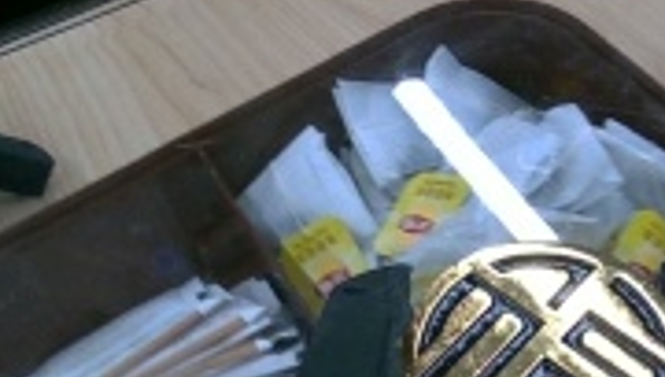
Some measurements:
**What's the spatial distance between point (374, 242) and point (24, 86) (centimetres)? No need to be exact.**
23cm

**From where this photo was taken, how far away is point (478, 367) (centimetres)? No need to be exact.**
9cm

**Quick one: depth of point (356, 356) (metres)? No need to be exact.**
0.08m

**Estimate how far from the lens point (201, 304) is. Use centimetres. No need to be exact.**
26cm

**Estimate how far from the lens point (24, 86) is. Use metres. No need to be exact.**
0.41m

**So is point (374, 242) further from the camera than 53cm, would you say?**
no

